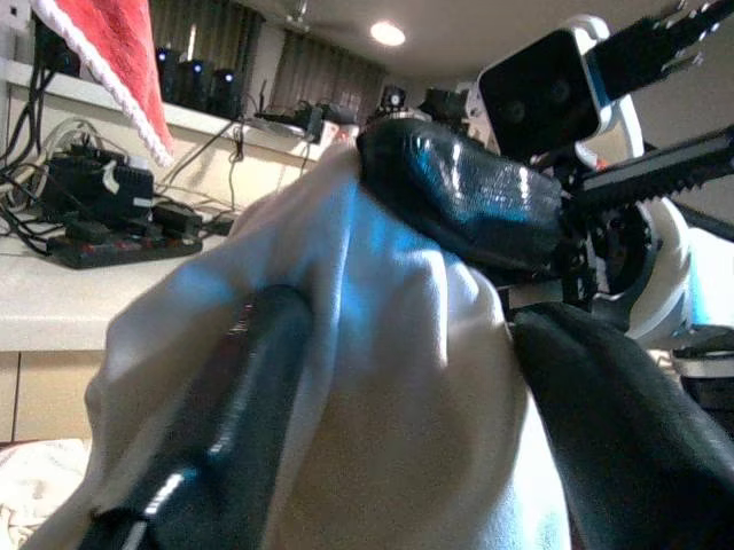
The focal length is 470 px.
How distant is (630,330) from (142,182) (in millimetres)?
792

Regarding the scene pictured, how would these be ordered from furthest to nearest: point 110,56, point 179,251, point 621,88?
point 179,251, point 110,56, point 621,88

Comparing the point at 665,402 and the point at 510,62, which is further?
the point at 510,62

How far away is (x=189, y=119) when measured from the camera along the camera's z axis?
874 mm

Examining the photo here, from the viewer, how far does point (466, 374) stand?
9.7 cm

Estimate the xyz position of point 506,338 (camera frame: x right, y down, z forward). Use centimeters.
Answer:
(3.0, 1.3, 10.2)

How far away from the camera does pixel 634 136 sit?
0.541 ft

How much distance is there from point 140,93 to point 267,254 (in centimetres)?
24.2

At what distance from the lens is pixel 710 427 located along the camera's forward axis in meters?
0.06

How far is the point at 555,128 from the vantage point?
158 millimetres

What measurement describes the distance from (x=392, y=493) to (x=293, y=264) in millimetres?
52

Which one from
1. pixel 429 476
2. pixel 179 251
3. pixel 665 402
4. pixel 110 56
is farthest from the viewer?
pixel 179 251

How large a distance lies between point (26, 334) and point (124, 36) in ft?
1.00

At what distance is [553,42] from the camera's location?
153 mm

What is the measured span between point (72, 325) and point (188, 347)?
43.2 centimetres

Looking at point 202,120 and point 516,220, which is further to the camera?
point 202,120

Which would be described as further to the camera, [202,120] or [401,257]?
[202,120]

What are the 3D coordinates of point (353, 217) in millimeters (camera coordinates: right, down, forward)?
(-3, -13, 102)

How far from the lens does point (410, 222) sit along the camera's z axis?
0.334 feet

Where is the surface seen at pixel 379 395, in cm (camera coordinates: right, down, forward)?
(0.2, 2.5, 10.0)

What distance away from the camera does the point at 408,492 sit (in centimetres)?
9.2

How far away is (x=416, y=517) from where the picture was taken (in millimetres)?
89

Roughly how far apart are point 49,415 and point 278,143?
680mm
